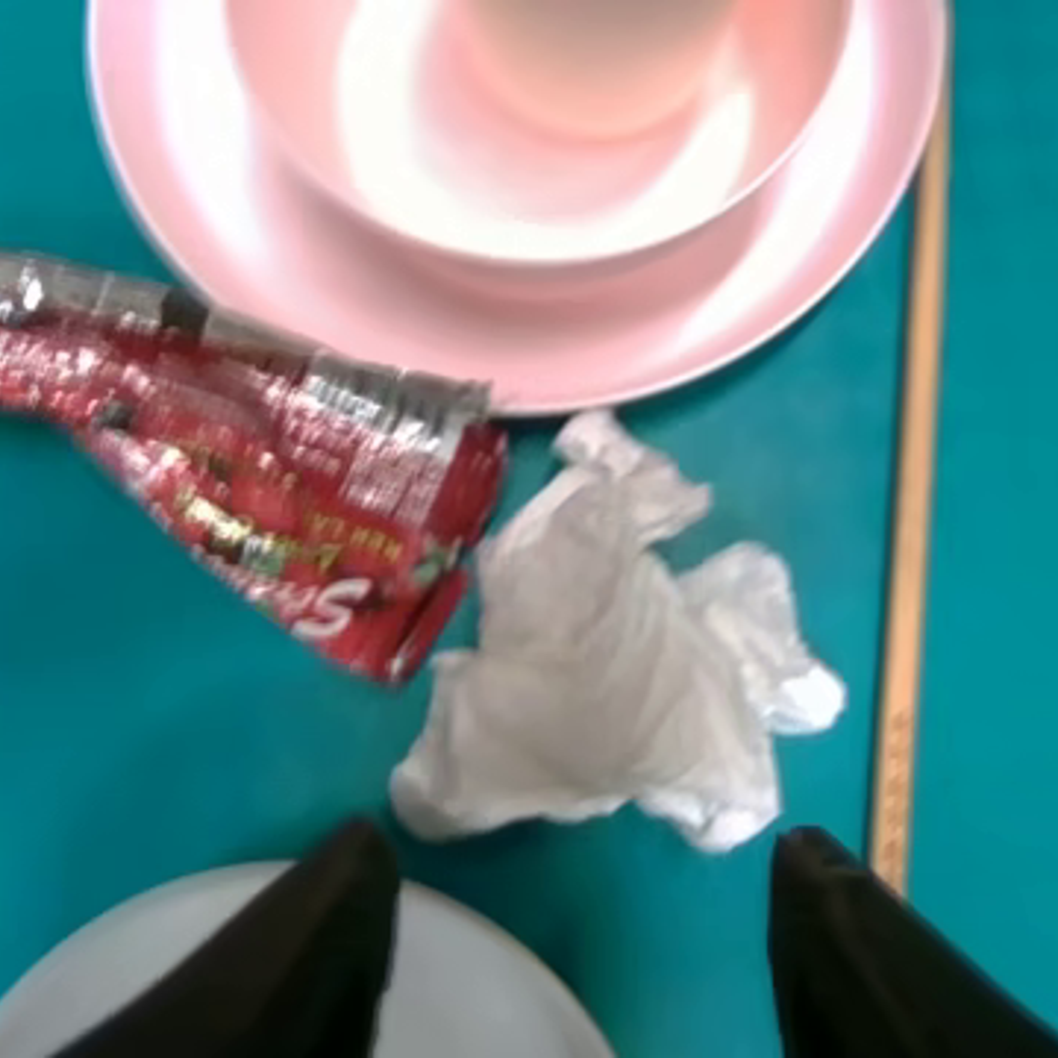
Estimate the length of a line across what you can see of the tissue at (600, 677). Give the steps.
Actual span ≈ 5.8 cm
Edges: (482, 607), (777, 783)
Span in pixels = √((777 - 482)² + (783 - 607)²) = 344 px
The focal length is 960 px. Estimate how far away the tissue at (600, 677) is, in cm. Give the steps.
Depth = focal length × actual span / span in pixels = 960 × 5.8 / 344 = 16.2 cm
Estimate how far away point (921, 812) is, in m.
0.20
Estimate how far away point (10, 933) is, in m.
0.20
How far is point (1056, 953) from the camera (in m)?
0.20
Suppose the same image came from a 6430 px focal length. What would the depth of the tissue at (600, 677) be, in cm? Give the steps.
Depth = focal length × actual span / span in pixels = 6430 × 5.8 / 344 = 108.4 cm
